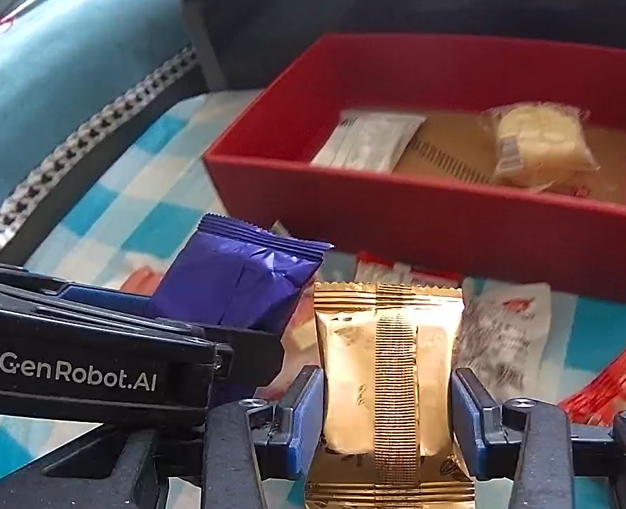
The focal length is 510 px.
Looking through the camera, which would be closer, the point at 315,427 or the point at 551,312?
the point at 315,427

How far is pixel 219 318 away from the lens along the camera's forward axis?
181mm

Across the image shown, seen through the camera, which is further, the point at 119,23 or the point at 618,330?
the point at 119,23

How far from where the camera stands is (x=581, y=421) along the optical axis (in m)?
0.207

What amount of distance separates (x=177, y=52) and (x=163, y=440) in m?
0.530

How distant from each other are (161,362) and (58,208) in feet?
1.256

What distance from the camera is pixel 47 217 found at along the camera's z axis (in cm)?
41.5

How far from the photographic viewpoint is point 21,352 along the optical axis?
0.268ft

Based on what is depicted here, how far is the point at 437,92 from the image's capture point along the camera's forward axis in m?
0.410

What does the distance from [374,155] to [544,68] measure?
5.96 inches

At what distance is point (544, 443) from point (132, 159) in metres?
0.477

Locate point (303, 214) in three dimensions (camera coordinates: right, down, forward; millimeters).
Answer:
(-6, -25, 323)

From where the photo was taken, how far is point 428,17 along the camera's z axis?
0.388 m

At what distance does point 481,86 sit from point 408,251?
0.583 feet

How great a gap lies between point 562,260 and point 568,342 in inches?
1.77

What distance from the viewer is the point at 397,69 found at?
415 millimetres

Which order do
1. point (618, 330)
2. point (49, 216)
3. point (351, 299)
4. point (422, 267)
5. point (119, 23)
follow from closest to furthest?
point (351, 299)
point (618, 330)
point (422, 267)
point (49, 216)
point (119, 23)

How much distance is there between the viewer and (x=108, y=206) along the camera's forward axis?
445mm

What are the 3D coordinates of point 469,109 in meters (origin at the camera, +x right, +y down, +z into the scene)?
(0.129, -0.122, 0.405)

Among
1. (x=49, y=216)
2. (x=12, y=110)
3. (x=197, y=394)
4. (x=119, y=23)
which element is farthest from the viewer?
(x=119, y=23)

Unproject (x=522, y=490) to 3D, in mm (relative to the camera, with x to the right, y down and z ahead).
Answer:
(29, 34, 63)

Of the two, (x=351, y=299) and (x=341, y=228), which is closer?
(x=351, y=299)

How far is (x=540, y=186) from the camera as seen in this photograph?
0.296 m
